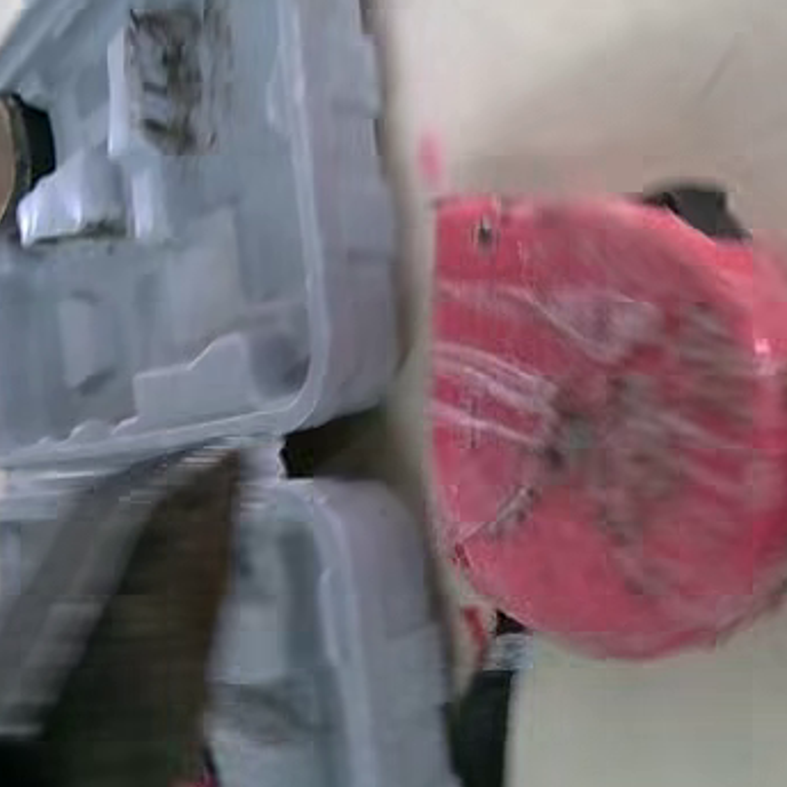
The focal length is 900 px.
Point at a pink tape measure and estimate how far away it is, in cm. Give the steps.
Position in the image: (621, 433)
Endpoints: (625, 658), (644, 205)
Apparent size = √((644 - 625)² + (658 - 205)²) = 453 px
True size ≈ 5.2 cm
Distance from the camera = focal length × true size / apparent size = 900 × 5.2 / 453 = 10.3 cm
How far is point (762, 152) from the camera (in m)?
0.102
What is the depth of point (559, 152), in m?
0.124
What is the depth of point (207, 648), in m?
0.085
